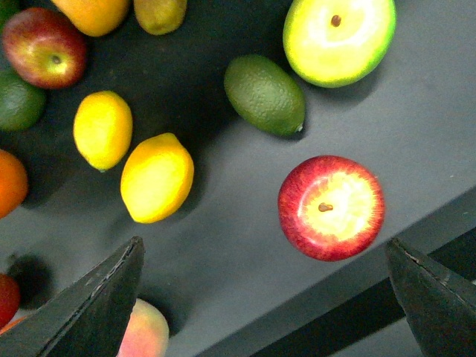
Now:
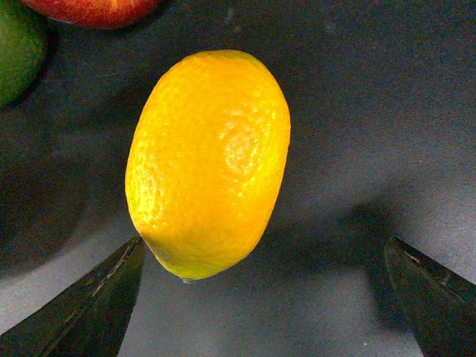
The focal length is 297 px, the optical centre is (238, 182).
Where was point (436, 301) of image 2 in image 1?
on the gripper
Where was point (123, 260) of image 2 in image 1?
on the gripper
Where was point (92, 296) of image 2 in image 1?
on the gripper
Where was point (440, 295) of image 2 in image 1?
on the gripper
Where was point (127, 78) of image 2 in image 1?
hidden
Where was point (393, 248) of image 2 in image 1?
on the gripper
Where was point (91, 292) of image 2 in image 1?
on the gripper
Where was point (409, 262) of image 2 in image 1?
on the gripper
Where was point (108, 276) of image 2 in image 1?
on the gripper
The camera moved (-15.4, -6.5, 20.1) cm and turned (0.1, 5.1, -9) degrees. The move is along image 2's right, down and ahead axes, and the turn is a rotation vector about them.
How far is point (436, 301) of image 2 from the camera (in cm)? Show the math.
Same point in image 1: it moves with the camera, so can't triangulate
Depth ≈ 7.7 cm
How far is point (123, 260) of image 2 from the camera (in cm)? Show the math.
Same point in image 1: it moves with the camera, so can't triangulate
Depth ≈ 8.7 cm
